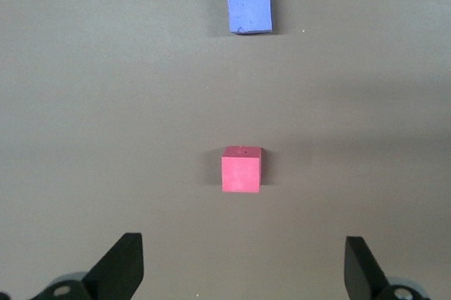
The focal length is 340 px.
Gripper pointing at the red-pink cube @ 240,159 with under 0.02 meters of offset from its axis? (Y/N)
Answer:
N.
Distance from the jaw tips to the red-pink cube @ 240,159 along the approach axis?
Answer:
0.38 meters.
